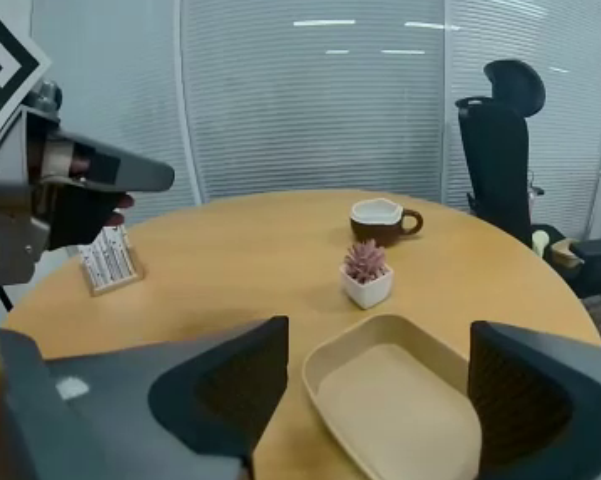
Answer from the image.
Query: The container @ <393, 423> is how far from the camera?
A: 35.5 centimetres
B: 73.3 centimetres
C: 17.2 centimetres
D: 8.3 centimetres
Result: C
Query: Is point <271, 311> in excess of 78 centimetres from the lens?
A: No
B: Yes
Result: A
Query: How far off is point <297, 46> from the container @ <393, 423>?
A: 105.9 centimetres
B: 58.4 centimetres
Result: A
